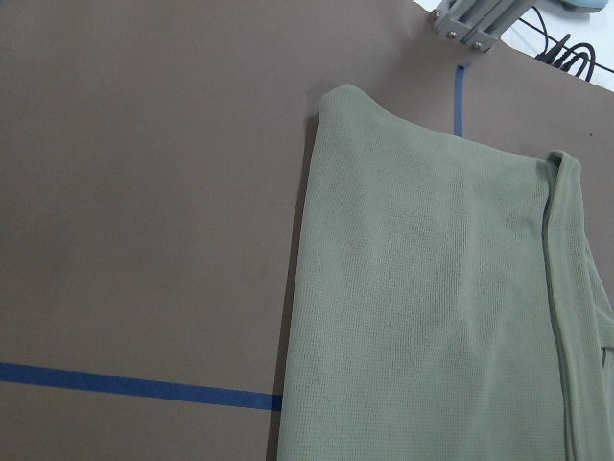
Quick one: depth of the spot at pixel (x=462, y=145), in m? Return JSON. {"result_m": 0.43}
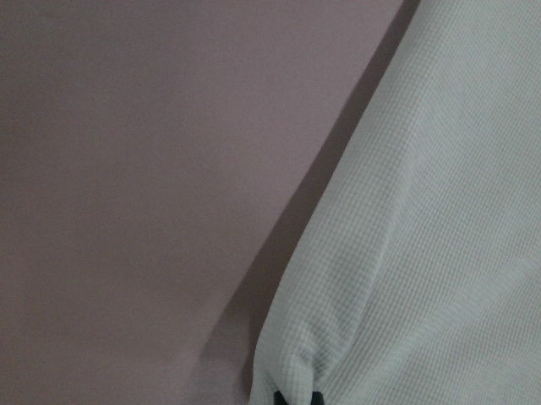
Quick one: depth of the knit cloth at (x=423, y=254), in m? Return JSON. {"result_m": 0.17}
